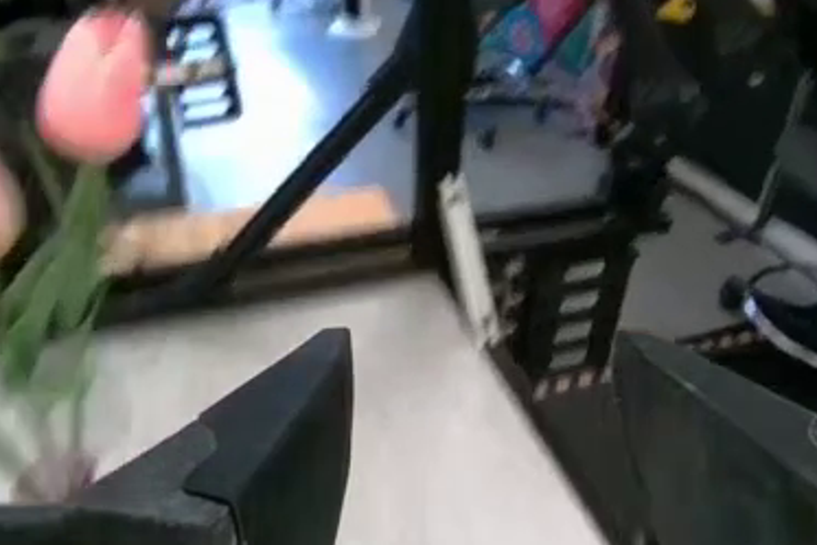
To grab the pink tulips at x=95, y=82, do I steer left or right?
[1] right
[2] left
2
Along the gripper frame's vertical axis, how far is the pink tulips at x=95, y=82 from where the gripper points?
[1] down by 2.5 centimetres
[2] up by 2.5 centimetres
2
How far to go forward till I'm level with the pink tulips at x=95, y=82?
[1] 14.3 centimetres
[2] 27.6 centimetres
1
